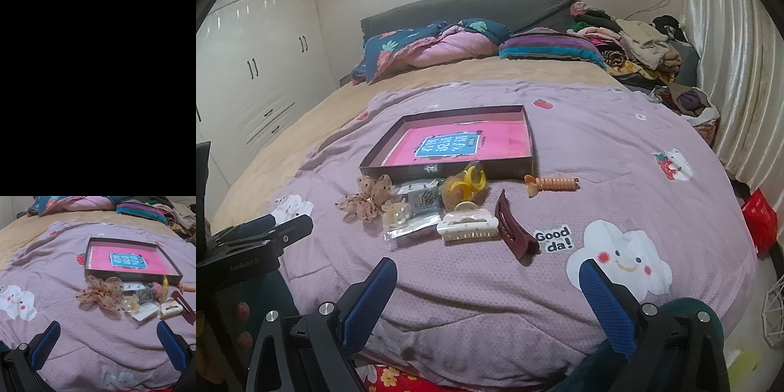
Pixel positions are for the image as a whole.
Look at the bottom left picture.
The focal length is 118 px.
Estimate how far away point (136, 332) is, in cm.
22.5
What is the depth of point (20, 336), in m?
0.186
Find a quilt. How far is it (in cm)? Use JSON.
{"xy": [62, 275], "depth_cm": 31.6}
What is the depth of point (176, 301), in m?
0.282
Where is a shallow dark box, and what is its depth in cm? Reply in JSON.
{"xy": [131, 276], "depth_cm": 30.4}
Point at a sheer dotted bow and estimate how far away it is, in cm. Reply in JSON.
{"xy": [102, 294], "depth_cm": 25.5}
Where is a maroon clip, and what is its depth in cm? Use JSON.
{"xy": [185, 306], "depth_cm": 26.0}
